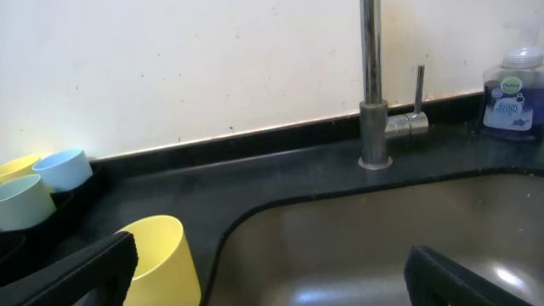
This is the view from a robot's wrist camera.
Q: What is the projected distance from the fingertips to the faucet along the approach direction?
(A) 13 centimeters
(B) 3 centimeters
(C) 6 centimeters
(D) 29 centimeters
A: D
Q: Sideways, where's the yellow cup near <165, 285> compared to the fingertips?
(A) left 8 centimeters
(B) right 8 centimeters
A: A
Q: The yellow cup near <165, 285> — how far ahead of the fingertips along the approach axis?
(A) 10 centimeters
(B) 6 centimeters
A: B
Q: How far sideways must you move the gripper to be aligned with the faucet?
(A) left 15 centimeters
(B) right 15 centimeters
A: B
